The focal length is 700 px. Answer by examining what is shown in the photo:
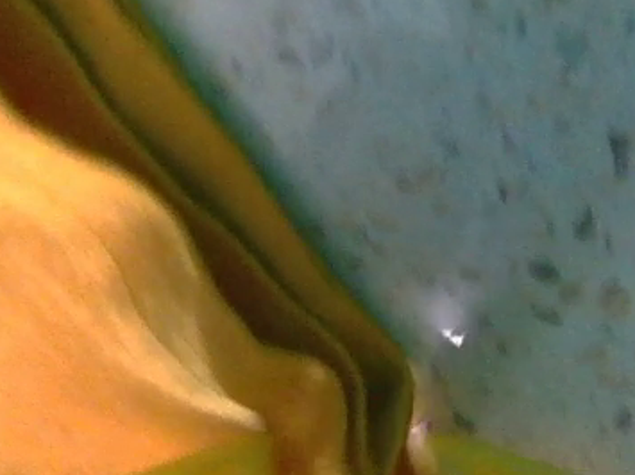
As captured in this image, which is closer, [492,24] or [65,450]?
[492,24]

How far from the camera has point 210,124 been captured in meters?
0.078

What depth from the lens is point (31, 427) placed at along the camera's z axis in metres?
0.104

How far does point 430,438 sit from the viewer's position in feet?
0.289

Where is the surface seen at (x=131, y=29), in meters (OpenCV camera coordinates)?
(-0.020, -0.022, 0.074)

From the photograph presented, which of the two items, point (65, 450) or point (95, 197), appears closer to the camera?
point (95, 197)

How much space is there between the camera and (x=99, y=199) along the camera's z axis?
0.079 meters

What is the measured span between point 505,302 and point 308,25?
0.124ft

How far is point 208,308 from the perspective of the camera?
0.268ft

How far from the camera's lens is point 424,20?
0.067 metres

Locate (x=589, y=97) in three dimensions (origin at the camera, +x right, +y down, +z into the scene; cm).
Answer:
(2.6, -1.4, 6.6)

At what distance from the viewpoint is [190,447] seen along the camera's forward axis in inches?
3.70

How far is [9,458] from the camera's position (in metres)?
0.109

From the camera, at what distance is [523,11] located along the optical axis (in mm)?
65

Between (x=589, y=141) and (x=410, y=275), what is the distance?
0.99 inches

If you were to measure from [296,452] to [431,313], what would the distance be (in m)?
0.023

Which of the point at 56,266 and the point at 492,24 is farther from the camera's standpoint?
the point at 56,266

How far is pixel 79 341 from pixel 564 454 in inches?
2.48

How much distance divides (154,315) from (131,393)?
0.015m

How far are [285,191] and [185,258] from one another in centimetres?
1.4

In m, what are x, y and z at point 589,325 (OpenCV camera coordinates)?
(0.031, 0.010, 0.078)
